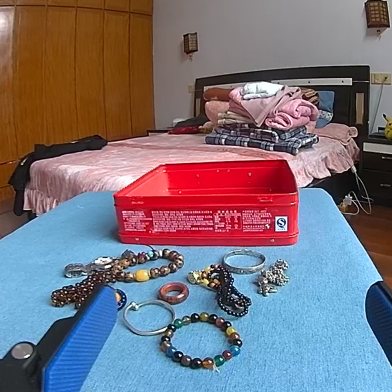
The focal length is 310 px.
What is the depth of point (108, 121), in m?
3.474
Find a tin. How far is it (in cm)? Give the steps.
Location: (208, 218)
Edges: (114, 202), (298, 202)
Apparent size = 298 - 114 = 184 px
Real size ~ 23.9 cm
Distance from the camera = focal length * real size / apparent size = 310 * 23.9 / 184 = 40.3 cm
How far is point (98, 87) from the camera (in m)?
3.276
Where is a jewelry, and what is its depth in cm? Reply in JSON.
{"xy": [201, 337], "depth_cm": 22.9}
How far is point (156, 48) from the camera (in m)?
3.737
